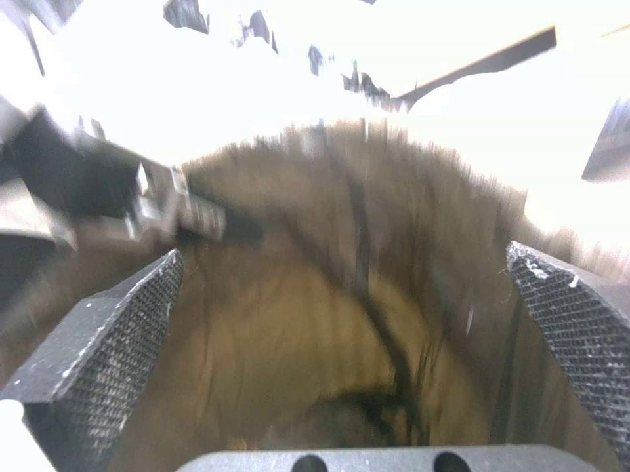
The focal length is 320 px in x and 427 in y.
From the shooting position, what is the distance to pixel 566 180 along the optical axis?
0.343 metres

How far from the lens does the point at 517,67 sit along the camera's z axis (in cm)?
47.5

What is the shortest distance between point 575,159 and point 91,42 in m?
0.531

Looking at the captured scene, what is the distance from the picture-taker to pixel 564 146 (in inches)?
13.61

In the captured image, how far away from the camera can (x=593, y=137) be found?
34.1 cm

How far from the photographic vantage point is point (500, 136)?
0.363 meters

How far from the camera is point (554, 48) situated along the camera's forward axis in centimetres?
47.1

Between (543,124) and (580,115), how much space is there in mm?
35

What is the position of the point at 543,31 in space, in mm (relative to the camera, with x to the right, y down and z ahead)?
(339, -229, 468)

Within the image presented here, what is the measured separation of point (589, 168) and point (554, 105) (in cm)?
6.3

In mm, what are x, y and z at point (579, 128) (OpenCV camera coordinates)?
(288, -90, 343)

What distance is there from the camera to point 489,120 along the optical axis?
36.8cm

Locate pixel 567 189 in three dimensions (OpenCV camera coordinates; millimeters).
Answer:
(273, -39, 342)

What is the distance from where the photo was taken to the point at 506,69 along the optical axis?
477 mm

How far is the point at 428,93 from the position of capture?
1.553 feet
